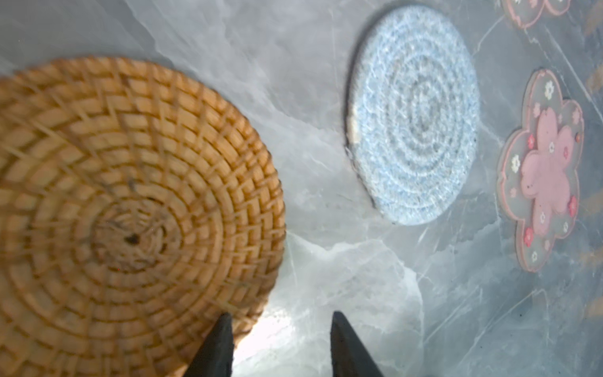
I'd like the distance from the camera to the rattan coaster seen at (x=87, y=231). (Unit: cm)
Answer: 7.5 cm
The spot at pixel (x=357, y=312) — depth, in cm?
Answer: 14.5 cm
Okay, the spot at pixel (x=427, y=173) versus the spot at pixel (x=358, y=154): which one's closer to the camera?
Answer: the spot at pixel (x=358, y=154)
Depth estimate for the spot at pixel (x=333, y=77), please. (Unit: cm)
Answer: 12.2 cm
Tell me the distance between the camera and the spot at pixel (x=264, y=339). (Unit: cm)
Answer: 11.7 cm
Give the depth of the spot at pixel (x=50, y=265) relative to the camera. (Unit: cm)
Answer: 7.2 cm
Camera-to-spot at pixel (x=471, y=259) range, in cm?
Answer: 19.9 cm
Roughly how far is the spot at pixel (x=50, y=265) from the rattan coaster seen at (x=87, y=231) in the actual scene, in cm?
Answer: 1.2 cm
